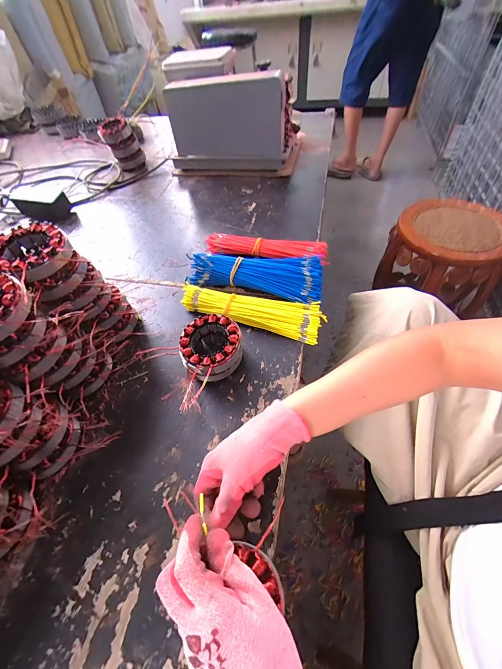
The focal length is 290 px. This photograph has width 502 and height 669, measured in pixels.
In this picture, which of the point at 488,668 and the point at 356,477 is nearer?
the point at 488,668

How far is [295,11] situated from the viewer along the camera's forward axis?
183.4 cm

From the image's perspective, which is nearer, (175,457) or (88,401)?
(175,457)

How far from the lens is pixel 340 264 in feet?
4.15

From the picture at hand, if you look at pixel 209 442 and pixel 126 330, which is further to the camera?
pixel 126 330

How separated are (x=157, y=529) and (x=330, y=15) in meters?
2.69

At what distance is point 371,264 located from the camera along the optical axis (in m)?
1.51

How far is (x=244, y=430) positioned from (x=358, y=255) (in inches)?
55.50

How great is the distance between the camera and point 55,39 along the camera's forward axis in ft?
4.71

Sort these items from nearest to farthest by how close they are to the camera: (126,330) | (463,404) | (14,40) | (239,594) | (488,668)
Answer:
1. (239,594)
2. (488,668)
3. (463,404)
4. (126,330)
5. (14,40)

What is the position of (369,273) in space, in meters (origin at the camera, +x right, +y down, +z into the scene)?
(0.632, -0.328, 1.534)

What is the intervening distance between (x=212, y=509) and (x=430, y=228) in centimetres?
94.9

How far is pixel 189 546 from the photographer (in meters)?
0.23

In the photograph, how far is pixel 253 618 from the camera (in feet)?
0.69

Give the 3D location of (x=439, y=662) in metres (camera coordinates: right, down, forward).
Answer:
(0.200, 0.349, 0.305)

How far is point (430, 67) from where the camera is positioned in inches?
69.59

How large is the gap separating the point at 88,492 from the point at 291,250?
49.8cm

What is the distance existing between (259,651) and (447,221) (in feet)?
3.46

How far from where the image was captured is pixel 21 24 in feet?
4.37

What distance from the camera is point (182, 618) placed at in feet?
0.69

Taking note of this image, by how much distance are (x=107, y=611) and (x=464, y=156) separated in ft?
5.58

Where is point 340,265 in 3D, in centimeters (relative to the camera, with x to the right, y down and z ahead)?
(39.2, -30.5, 126.4)

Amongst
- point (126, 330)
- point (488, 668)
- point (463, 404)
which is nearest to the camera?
point (488, 668)
